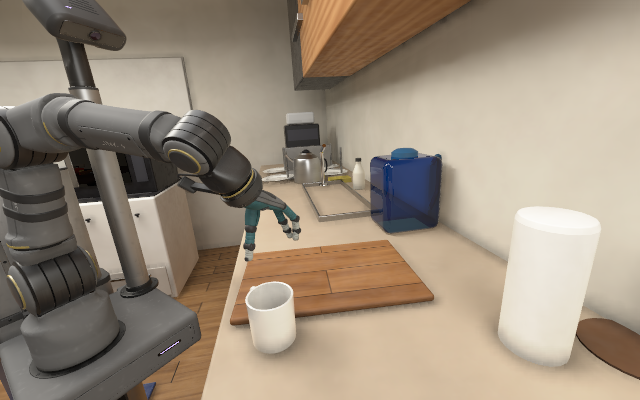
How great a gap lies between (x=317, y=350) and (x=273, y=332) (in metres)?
0.088

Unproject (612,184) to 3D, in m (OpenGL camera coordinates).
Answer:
(0.523, 0.028, -0.483)

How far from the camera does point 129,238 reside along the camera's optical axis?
68.5 cm

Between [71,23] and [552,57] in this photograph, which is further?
[552,57]

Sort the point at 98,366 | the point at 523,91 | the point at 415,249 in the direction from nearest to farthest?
the point at 98,366 < the point at 523,91 < the point at 415,249

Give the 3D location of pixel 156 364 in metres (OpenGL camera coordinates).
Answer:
(-0.342, -0.344, -0.565)

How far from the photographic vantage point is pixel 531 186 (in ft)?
2.091

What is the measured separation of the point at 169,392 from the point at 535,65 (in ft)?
6.501

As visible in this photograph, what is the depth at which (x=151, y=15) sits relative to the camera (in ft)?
7.882

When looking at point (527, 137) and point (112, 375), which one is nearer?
point (112, 375)

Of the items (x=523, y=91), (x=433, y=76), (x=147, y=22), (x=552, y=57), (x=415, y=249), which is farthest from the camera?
(x=147, y=22)

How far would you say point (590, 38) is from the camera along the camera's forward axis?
49.2 cm

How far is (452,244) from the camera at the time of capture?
84.4 cm

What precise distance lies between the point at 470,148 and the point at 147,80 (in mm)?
2810

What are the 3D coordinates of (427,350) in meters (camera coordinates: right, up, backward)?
(0.187, -0.262, -0.470)

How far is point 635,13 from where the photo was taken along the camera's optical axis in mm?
430

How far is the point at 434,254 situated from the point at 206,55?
272.6cm

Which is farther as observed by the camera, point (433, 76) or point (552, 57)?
point (433, 76)

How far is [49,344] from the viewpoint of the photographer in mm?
474

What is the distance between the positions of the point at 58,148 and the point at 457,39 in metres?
1.000

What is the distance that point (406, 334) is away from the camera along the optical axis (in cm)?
50.7

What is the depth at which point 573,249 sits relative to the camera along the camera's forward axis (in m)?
0.371

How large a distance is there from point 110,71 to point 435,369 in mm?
3207
